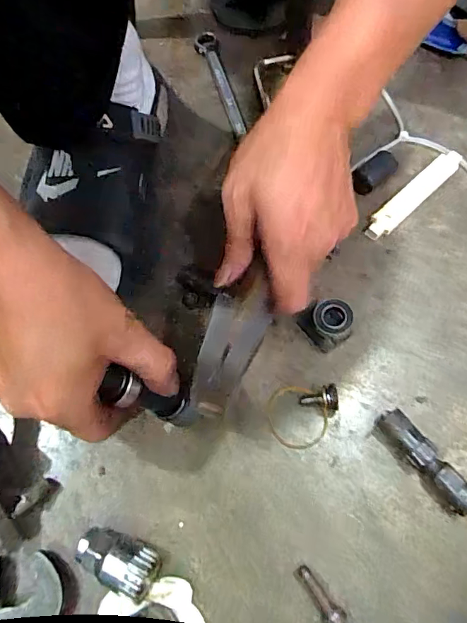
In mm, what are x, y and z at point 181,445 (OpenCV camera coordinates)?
(-38, 100, 342)

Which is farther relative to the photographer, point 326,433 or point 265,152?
point 326,433

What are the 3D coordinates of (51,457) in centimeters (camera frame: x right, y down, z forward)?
(-13.4, 10.7, 33.7)

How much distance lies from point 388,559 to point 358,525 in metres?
0.027

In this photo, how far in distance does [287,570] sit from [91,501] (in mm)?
145

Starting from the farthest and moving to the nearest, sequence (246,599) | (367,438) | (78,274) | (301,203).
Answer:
(367,438) → (246,599) → (301,203) → (78,274)

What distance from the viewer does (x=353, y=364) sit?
36.3cm

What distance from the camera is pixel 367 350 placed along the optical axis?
1.202ft

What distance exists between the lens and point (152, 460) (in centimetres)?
33.7

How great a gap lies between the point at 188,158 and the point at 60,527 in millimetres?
331

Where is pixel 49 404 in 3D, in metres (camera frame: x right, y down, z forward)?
(-0.094, 0.048, 0.234)

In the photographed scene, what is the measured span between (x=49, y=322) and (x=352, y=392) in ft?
0.756

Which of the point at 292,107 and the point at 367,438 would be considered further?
the point at 367,438

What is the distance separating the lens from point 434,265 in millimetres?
398

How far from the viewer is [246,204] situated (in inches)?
11.02

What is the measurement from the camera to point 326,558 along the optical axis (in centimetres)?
30.7

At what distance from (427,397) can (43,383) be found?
0.275m

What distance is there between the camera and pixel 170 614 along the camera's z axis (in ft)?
0.971

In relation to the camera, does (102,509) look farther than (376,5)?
Yes

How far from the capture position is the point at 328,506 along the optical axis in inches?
12.65

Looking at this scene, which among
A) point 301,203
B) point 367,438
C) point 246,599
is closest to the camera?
point 301,203

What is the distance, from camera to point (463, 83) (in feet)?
1.553

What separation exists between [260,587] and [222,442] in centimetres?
9.7
